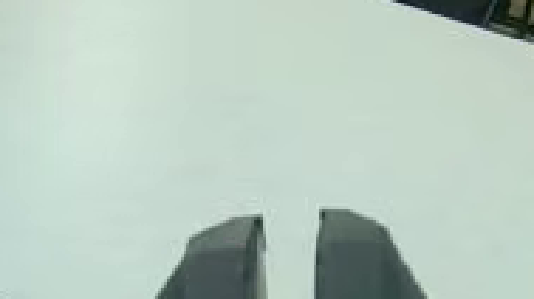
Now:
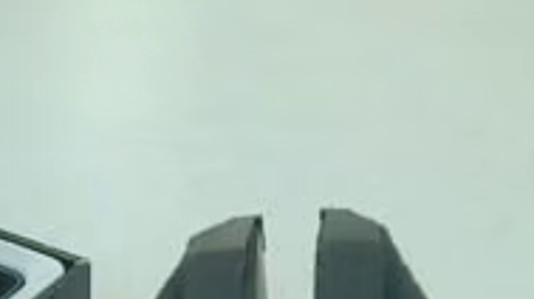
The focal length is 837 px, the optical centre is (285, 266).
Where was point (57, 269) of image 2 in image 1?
out of view
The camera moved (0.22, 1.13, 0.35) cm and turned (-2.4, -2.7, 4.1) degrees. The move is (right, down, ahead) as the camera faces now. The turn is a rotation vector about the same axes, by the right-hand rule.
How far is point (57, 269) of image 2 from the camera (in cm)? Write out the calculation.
Same point in image 1: out of view, so can't triangulate
Estimated depth ≈ 18.6 cm
